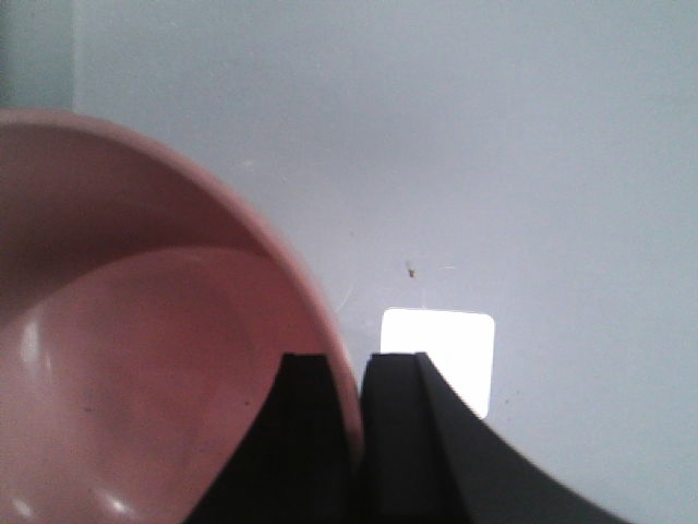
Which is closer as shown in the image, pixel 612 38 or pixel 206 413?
pixel 206 413

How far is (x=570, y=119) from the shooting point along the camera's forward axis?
24.9 centimetres

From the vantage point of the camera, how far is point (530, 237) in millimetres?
255

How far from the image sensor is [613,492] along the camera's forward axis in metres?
0.268

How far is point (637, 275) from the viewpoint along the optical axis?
10.11 inches

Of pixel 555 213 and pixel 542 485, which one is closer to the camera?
pixel 542 485

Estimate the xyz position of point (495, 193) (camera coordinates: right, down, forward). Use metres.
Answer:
(0.070, -0.026, 0.253)

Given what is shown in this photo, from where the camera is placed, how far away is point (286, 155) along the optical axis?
0.250 m

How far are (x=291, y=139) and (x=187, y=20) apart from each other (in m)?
0.070

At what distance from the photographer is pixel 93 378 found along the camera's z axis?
0.517ft

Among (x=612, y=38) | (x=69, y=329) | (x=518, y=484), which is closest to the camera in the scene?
(x=518, y=484)

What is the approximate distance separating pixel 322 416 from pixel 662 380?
0.786 feet

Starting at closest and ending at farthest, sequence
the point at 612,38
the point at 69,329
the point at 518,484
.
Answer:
1. the point at 518,484
2. the point at 69,329
3. the point at 612,38

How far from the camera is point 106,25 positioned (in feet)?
0.803

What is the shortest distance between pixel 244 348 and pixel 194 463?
0.117 ft

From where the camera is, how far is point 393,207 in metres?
0.252

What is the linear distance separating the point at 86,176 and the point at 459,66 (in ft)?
0.585

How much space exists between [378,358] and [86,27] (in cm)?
22.2

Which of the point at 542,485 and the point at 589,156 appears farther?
the point at 589,156

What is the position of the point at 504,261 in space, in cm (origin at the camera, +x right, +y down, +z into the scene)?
(7.6, 0.6, 25.6)

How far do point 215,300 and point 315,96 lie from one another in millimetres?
128

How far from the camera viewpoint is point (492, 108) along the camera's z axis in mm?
249

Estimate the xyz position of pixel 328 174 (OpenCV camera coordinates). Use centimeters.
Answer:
(-0.8, -3.5, 25.1)
